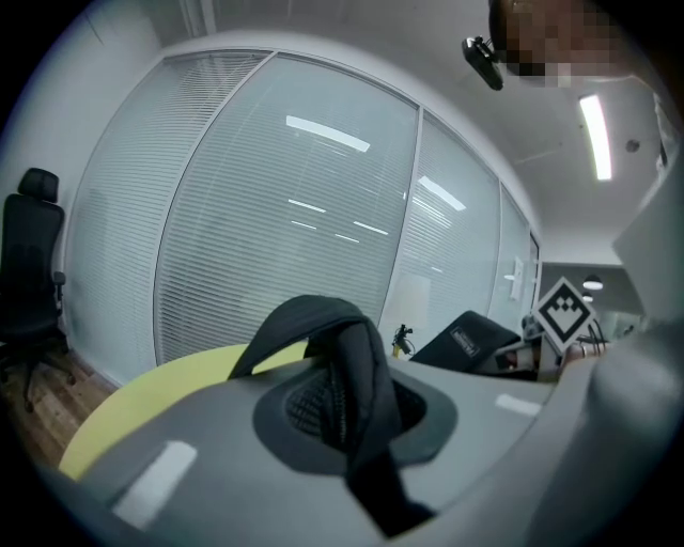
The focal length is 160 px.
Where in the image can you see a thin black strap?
(352, 373)

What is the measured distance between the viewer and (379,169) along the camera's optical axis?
2.444 ft

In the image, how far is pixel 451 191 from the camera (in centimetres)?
90.5

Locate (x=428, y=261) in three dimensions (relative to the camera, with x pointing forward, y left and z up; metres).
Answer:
(0.857, -0.480, 0.067)

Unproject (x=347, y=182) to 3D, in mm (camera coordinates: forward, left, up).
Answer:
(701, -19, 429)

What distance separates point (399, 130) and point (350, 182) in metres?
0.544

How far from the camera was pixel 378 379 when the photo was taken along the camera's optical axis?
0.068 meters

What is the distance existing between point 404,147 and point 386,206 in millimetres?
435

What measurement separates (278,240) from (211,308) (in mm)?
406

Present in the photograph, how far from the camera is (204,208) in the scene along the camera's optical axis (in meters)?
0.522

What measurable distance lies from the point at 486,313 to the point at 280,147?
6.164 ft

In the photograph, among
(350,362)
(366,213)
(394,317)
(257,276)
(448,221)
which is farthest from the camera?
(448,221)

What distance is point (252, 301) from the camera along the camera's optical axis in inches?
23.93

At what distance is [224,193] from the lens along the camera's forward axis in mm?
545

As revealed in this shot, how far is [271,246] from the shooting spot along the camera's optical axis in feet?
2.038

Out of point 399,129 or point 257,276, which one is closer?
point 257,276

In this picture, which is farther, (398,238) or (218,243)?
(398,238)

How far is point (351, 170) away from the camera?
70.1 centimetres
